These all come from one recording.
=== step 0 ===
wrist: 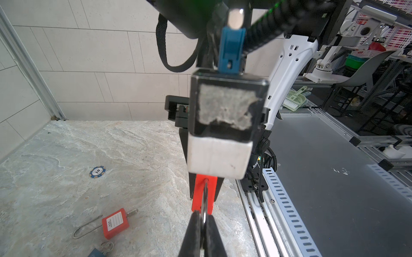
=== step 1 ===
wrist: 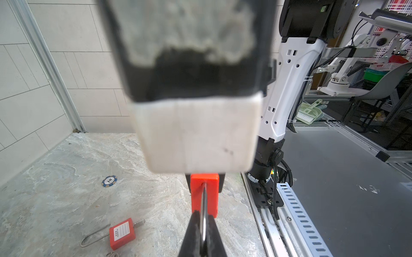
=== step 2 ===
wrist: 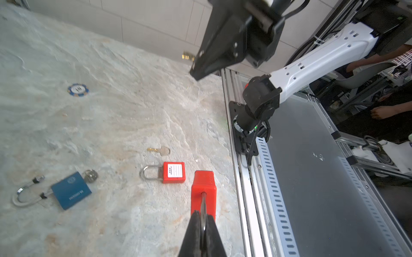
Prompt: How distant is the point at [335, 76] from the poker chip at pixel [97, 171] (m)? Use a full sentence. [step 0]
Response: The distance from the poker chip at pixel [97, 171] to the point at [335, 76] is 1.780 m.

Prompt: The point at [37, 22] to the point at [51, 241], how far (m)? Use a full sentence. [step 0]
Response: The point at [37, 22] and the point at [51, 241] sit about 0.622 m from each other.

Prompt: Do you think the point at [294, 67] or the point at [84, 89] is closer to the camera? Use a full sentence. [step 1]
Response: Between the point at [84, 89] and the point at [294, 67], the nearer to the camera turns out to be the point at [294, 67].

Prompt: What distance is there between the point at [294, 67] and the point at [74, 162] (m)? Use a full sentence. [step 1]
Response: The estimated distance from the point at [74, 162] to the point at [294, 67] is 0.697 m.

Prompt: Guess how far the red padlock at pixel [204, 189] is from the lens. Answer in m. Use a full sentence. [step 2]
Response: The scene depth at the red padlock at pixel [204, 189] is 0.115 m.

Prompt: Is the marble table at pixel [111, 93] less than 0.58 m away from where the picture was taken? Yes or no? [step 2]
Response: Yes.

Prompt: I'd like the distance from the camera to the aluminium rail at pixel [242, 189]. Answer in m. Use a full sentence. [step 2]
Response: The estimated depth of the aluminium rail at pixel [242, 189] from the camera is 0.360 m.

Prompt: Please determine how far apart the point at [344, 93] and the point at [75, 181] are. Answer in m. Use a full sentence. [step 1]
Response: The point at [344, 93] and the point at [75, 181] are 1.537 m apart.

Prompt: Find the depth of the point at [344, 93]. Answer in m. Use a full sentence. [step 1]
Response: The image puts the point at [344, 93] at a depth of 0.986 m.

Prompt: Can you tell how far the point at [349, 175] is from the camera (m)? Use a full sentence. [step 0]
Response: Measured from the camera, the point at [349, 175] is 0.459 m away.

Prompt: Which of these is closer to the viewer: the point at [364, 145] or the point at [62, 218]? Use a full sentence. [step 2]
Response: For the point at [364, 145] versus the point at [62, 218], closer to the camera is the point at [62, 218].

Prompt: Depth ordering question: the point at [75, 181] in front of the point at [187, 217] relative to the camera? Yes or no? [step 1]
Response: No.

